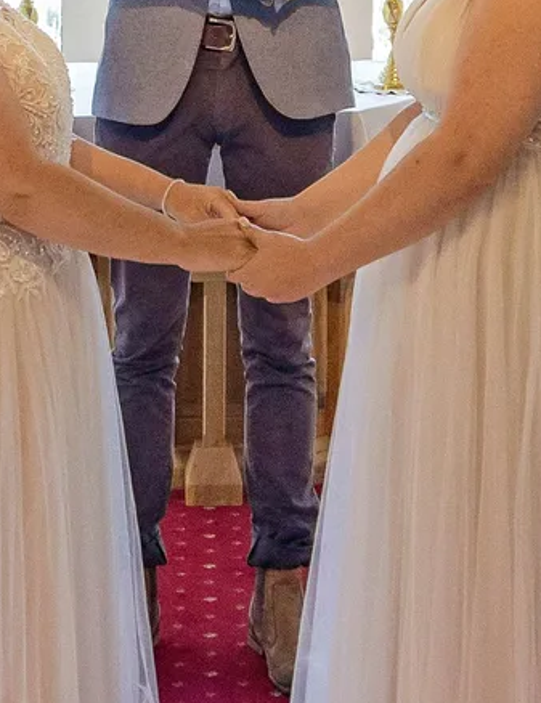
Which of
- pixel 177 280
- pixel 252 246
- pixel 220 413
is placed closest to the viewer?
pixel 252 246

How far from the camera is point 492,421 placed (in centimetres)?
239

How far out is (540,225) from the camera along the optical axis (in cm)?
240

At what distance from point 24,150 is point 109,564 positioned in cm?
57

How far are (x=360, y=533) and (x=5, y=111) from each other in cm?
69

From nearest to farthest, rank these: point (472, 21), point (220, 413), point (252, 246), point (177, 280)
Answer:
point (472, 21) < point (252, 246) < point (177, 280) < point (220, 413)

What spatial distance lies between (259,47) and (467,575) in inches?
46.9

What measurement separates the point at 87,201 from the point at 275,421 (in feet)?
3.13

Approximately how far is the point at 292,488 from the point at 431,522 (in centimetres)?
99

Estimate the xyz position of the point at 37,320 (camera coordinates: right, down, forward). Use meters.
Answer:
(-0.30, -0.04, 2.55)

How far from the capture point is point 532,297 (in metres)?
2.39

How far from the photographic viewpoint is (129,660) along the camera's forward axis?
2673mm

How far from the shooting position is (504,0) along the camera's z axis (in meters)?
2.27

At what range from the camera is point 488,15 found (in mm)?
2282

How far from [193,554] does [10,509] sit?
1.86 meters

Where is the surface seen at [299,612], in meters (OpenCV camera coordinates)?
(0.05, 0.44, 3.42)

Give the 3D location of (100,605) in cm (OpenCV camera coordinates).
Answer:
(-22, 33, 260)

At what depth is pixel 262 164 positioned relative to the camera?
335 centimetres

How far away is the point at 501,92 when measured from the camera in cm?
229

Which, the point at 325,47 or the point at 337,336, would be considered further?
the point at 337,336

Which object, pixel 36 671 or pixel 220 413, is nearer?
pixel 36 671

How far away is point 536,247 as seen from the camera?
7.84 feet

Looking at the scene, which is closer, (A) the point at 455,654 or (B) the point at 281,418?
(A) the point at 455,654
